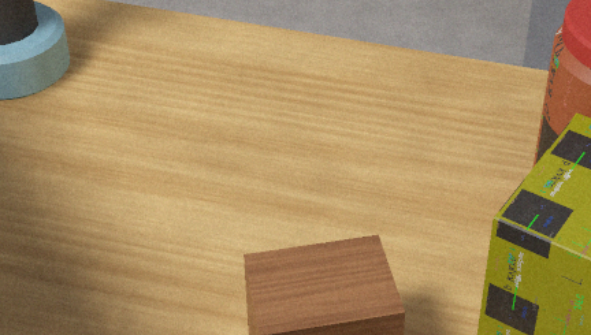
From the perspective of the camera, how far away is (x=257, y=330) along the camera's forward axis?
0.488m

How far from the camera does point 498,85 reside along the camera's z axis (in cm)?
71.5

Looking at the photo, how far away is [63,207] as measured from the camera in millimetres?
630

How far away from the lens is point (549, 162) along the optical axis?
0.519 m

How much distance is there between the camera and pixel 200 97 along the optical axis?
0.708 metres

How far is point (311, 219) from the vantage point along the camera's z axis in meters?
0.619

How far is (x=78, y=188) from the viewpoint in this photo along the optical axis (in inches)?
25.31

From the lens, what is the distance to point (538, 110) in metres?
0.694

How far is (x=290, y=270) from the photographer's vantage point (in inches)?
20.08
